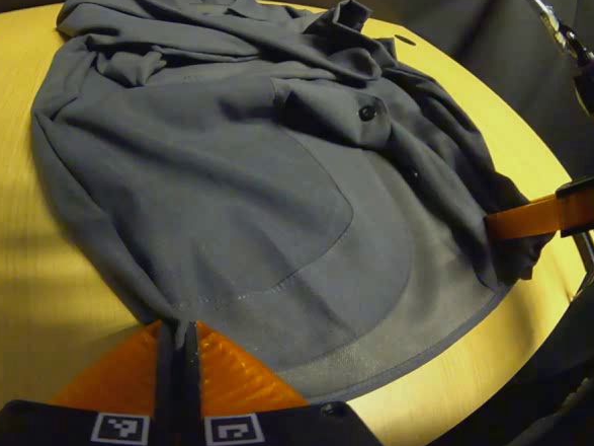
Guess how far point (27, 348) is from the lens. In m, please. 0.099
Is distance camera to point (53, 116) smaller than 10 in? Yes
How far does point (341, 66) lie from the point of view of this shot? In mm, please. 301
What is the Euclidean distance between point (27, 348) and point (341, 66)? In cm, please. 36.2
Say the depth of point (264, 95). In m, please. 0.216
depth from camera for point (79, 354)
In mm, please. 110
